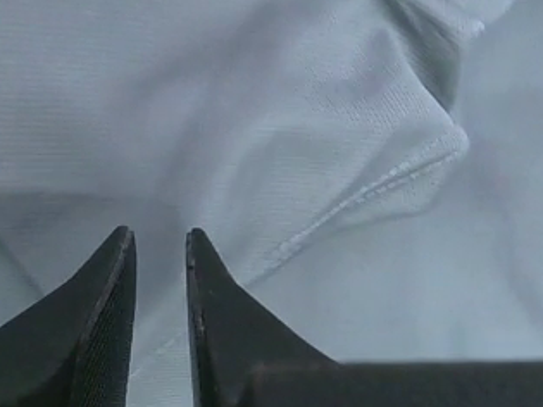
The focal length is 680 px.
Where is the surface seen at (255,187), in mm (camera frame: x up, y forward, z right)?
(4, 178, -4)

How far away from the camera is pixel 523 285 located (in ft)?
0.869

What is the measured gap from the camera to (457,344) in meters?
0.258

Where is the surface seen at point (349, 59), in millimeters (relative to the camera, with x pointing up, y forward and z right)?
(38, 180, 20)

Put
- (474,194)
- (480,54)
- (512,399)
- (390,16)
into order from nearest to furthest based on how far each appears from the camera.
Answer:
(512,399), (390,16), (480,54), (474,194)

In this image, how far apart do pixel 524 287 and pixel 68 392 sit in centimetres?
23.0

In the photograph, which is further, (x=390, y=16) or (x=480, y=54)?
(x=480, y=54)

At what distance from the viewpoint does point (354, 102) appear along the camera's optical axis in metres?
0.180

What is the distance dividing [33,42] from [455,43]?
0.114 meters

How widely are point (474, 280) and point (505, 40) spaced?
85 millimetres

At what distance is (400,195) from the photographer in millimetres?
203

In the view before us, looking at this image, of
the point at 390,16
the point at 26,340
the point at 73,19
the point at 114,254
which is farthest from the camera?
the point at 390,16

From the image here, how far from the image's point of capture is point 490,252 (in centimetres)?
25.0

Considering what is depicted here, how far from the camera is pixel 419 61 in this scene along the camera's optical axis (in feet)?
0.633

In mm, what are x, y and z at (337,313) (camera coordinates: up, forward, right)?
(-35, 223, 20)

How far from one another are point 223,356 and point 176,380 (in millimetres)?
127

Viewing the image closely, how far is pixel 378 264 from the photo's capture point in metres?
0.225

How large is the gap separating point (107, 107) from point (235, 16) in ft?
0.129

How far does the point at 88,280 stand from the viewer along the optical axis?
10.7cm

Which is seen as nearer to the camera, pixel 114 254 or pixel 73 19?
pixel 114 254

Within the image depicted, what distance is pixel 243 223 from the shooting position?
181mm

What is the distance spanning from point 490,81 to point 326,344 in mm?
98

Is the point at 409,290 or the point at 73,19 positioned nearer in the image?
the point at 73,19
